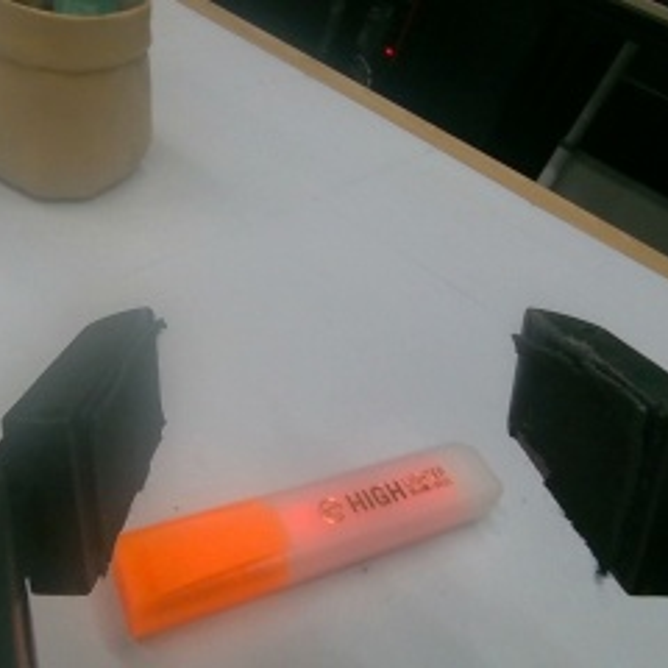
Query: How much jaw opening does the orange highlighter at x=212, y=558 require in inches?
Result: about 0.9 inches
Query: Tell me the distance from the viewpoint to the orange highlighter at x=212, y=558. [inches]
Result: about 5.8 inches
